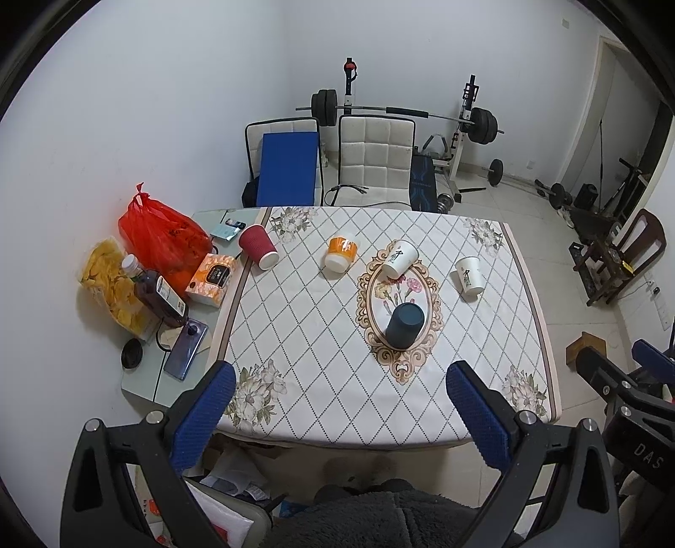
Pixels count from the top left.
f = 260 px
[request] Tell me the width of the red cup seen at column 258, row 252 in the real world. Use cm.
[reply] 7.3 centimeters.
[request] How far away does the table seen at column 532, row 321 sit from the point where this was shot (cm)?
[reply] 56.0 centimeters.
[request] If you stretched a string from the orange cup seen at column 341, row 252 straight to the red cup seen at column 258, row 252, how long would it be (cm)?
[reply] 20.8 centimeters.
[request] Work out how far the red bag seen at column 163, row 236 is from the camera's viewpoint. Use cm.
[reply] 54.0 centimeters.
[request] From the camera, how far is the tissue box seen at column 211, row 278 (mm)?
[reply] 595 millimeters.
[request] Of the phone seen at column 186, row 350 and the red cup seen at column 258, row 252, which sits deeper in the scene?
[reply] The red cup.
